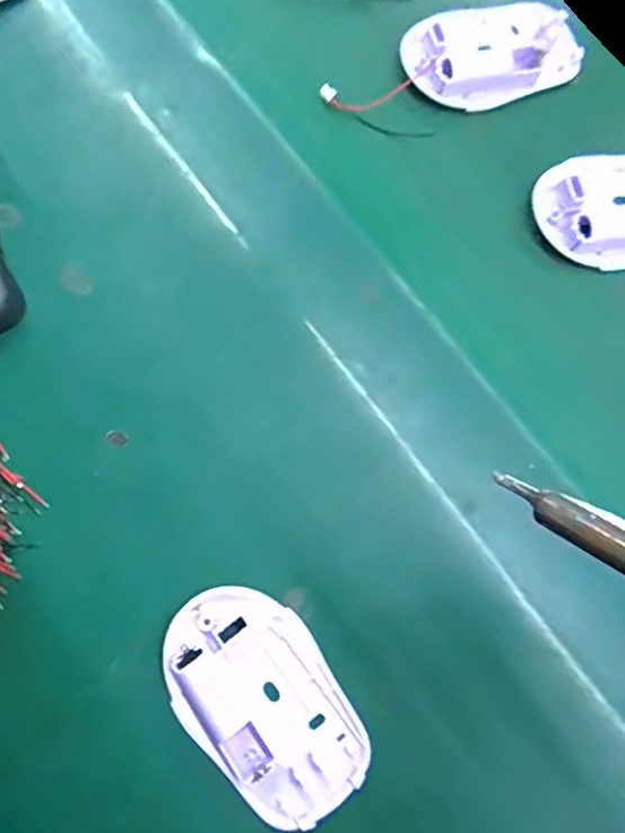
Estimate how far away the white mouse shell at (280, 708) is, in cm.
28.0
